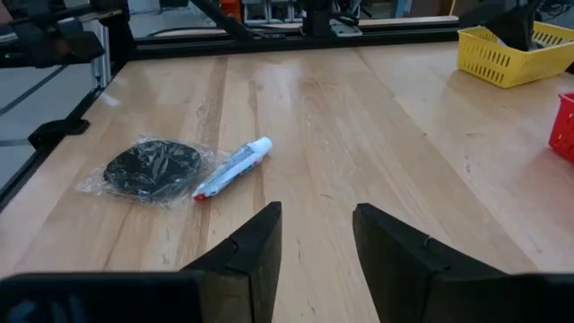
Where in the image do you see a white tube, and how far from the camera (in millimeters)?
[233,168], 264 millimeters

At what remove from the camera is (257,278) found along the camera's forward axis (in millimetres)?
64

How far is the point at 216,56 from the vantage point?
0.530 meters

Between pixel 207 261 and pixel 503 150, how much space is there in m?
0.347

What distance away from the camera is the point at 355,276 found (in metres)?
0.201

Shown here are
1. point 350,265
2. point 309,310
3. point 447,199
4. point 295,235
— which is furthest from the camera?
point 447,199

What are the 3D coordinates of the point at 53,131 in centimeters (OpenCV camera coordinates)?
(-27.2, -3.8, 33.5)

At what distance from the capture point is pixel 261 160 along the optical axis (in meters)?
0.289

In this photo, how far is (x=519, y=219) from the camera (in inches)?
9.31

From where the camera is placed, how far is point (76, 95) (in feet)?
1.368

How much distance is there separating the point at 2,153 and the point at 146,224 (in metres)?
0.231

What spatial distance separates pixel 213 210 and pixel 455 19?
26.19 inches

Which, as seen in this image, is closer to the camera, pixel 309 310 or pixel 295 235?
pixel 309 310

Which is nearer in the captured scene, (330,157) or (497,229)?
(497,229)

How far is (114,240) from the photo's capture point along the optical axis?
8.93 inches

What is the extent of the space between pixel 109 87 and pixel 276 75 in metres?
0.254

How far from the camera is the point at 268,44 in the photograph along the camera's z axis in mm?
536

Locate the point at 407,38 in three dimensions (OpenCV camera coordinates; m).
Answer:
(0.234, -0.245, 0.563)
